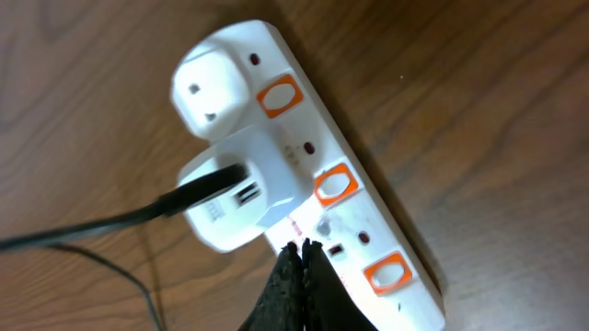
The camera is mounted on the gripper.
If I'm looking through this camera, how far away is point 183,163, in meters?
roughly 0.224 m

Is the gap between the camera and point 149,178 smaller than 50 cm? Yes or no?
yes

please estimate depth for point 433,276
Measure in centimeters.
roughly 17.1 cm

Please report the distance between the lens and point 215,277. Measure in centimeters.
roughly 23.7 cm

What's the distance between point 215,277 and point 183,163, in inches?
roughly 3.7 in

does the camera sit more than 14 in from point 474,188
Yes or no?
no

